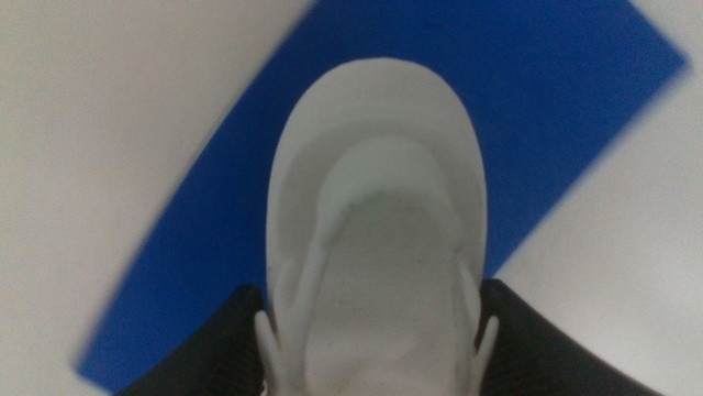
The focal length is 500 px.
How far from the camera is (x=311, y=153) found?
0.142 m

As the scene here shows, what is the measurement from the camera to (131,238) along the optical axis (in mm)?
166

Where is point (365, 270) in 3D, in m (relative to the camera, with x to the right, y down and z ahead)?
(0.002, 0.018, 0.131)

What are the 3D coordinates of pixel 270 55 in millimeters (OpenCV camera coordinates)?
(-26, -44, 151)

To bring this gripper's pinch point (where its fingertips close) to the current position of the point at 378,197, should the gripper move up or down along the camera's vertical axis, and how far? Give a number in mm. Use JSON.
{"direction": "up", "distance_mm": 29}

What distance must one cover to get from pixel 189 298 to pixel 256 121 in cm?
6.7

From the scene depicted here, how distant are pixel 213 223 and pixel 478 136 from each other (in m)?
0.091

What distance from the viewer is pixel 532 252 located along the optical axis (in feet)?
0.553

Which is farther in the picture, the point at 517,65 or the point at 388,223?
the point at 517,65

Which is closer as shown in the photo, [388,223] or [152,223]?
[388,223]

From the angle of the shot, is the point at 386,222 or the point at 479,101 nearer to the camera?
the point at 386,222

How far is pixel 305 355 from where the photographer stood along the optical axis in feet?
0.411

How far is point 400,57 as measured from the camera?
15.2cm

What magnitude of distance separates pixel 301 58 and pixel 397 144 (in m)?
0.041

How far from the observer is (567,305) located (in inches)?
6.81

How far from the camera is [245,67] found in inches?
5.98

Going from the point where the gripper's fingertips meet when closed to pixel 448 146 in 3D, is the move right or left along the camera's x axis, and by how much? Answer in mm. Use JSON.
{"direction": "right", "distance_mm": 25}

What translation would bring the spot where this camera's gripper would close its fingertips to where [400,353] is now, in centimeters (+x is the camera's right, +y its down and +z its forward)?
(0.8, 1.2, 1.2)

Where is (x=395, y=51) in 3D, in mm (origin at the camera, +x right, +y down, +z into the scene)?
(12, -45, 152)

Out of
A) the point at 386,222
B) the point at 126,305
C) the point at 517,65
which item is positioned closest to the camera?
the point at 386,222

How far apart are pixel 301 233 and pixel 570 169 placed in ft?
0.291

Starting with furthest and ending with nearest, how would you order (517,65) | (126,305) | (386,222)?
1. (126,305)
2. (517,65)
3. (386,222)

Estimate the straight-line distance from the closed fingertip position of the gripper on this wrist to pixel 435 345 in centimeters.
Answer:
2.4

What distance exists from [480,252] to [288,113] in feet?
0.256

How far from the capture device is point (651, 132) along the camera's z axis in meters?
0.156

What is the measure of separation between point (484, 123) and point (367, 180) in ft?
0.160

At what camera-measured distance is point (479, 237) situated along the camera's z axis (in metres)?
0.166
